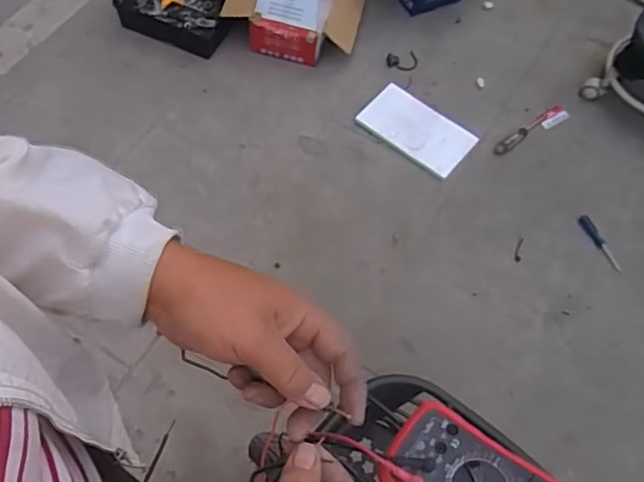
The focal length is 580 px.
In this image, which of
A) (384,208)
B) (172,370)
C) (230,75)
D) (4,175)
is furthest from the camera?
(230,75)

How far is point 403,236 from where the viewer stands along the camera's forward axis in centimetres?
152.4

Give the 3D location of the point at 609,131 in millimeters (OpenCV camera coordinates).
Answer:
(836, -315, 1805)

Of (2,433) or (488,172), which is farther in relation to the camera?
(488,172)

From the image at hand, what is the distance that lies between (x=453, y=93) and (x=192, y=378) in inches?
44.80

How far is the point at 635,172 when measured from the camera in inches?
68.14

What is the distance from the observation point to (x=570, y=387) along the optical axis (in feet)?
4.459

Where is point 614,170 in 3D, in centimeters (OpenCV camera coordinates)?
(81.9, -19.4, 173.1)

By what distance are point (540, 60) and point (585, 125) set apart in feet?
0.840

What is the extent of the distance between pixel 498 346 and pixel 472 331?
67 mm

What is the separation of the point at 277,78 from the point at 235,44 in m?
0.168

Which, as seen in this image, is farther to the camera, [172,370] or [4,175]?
[172,370]

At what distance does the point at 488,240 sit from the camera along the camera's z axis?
1559mm

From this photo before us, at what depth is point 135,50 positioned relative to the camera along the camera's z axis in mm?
1793

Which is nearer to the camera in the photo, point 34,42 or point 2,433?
point 2,433

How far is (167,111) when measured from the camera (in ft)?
5.641

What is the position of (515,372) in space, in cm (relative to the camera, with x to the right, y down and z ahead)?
(43.7, 30.2, 134.3)

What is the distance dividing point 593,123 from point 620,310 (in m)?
0.606

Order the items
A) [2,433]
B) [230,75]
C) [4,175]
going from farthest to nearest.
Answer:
[230,75] → [4,175] → [2,433]

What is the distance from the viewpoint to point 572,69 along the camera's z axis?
1.874 m

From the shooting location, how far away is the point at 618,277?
1560 millimetres

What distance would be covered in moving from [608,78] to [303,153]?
0.922 metres

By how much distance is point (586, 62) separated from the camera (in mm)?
1892
